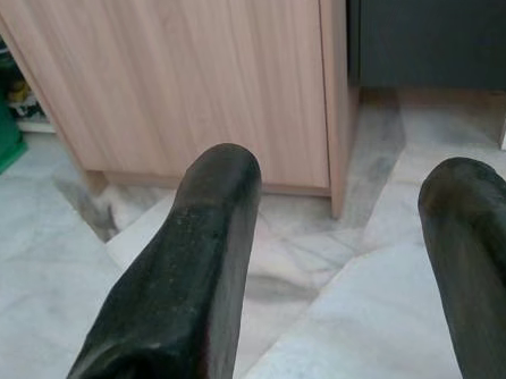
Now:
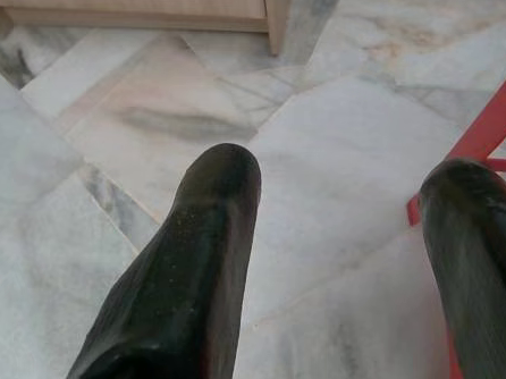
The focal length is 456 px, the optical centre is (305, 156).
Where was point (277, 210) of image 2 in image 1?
[338, 378]
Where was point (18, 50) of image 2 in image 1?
[108, 206]
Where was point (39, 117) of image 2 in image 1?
[119, 270]
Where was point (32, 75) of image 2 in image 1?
[117, 230]
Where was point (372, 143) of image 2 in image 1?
[432, 310]
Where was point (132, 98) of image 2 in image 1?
hidden
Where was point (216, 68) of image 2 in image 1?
[281, 229]
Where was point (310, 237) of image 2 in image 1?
out of view
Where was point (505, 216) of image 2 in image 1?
on the gripper
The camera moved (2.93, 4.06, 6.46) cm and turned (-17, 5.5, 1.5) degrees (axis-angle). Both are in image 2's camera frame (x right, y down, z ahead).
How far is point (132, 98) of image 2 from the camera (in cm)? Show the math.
Same point in image 1: hidden, so can't triangulate
Depth ≈ 80.8 cm
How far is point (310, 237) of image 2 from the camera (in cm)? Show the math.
Same point in image 1: out of view, so can't triangulate
Depth ≈ 66.0 cm
